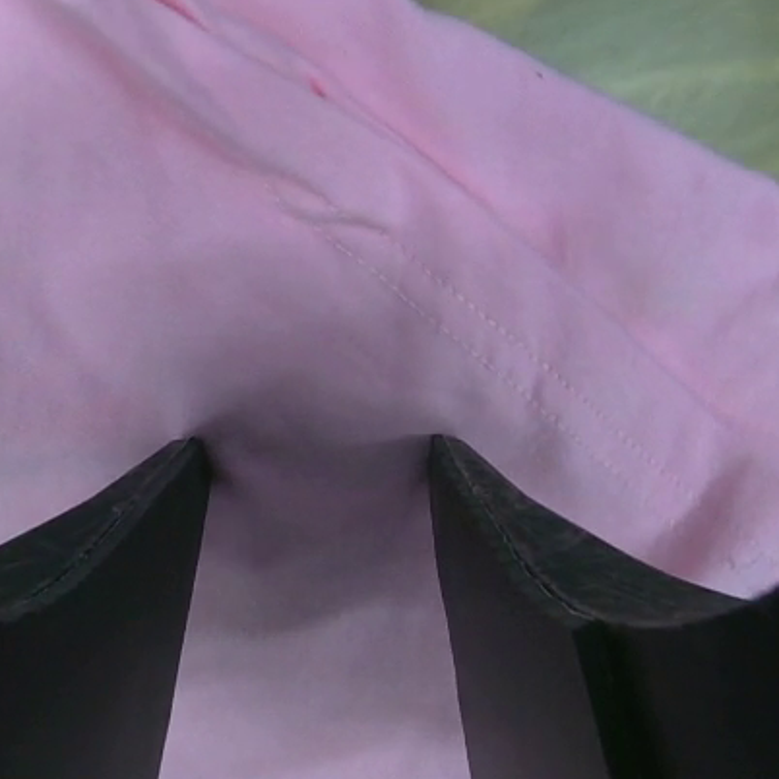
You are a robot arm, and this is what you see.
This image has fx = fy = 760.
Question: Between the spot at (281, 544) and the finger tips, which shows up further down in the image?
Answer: The spot at (281, 544)

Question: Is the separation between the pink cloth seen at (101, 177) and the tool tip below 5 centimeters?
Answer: Nope

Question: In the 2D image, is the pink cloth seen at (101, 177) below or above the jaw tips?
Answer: Above

